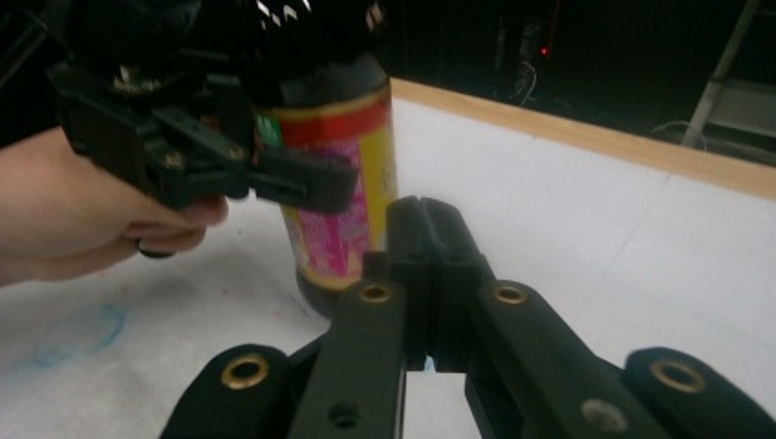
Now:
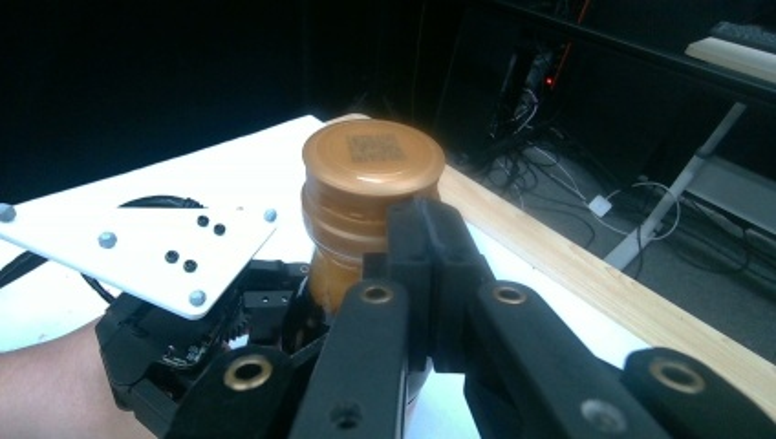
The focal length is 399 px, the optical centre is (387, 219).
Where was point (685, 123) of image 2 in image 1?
[691, 54]
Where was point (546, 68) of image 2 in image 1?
[538, 38]
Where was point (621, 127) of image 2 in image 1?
[626, 76]
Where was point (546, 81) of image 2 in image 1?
[541, 51]
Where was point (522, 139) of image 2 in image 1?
hidden
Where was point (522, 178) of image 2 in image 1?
hidden
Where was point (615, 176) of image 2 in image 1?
[631, 127]
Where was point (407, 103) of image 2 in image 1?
hidden
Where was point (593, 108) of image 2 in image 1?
[594, 66]
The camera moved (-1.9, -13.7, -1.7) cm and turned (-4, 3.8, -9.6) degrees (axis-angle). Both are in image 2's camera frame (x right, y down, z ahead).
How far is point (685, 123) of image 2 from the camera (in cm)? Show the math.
In image 1: (691, 54)
Lens distortion: small
Corrected for the turn = (691, 54) rotated by (4, -3.8, 9.6) degrees = (683, 80)
Parallax in y = 80 - 123 = -43 px
Pixels from centre = 80 - 219 = -139 px
Depth = (focal length · move down - pixels from centre · move ahead) / parallax = (399 · (-13.7) - (-139) · (-1.7)) / (-43) = (-5466.3 - 236.3) / (-43) = -5702.6 / (-43) = 132.6 cm
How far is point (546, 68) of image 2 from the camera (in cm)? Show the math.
In image 1: (538, 38)
Lens distortion: small
Corrected for the turn = (538, 38) rotated by (4, -3.8, 9.6) degrees = (543, 35)
Parallax in y = 35 - 68 = -33 px
Pixels from centre = 35 - 219 = -184 px
Depth = (focal length · move down - pixels from centre · move ahead) / parallax = (399 · (-13.7) - (-184) · (-1.7)) / (-33) = (-5466.3 - 312.8) / (-33) = -5779.1 / (-33) = 175.1 cm
